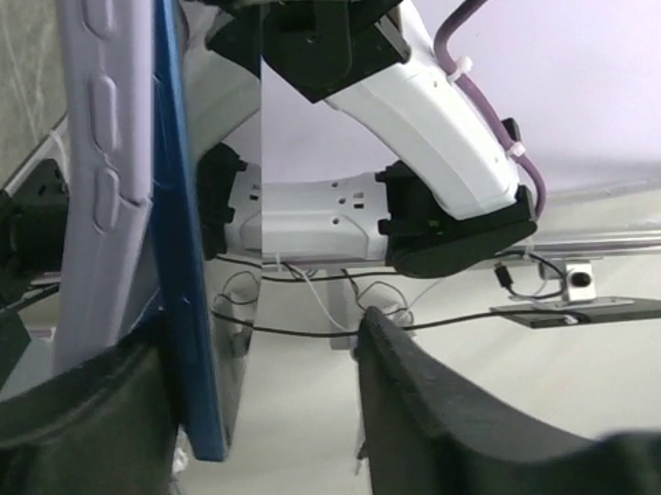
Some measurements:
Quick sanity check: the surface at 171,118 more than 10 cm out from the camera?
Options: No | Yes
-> No
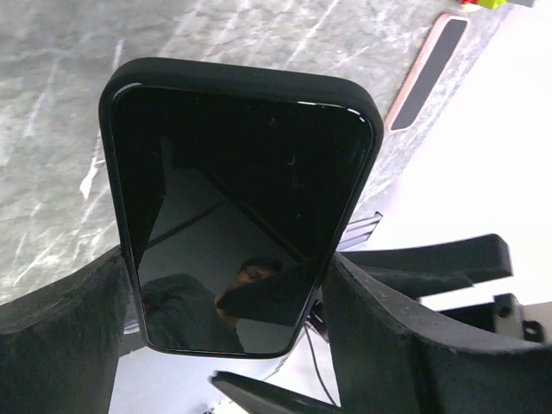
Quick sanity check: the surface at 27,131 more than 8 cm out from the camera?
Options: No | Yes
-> Yes
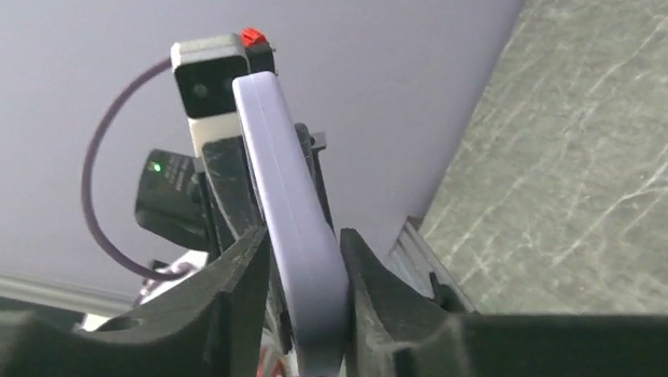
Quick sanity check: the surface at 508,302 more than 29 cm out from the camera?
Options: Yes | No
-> Yes
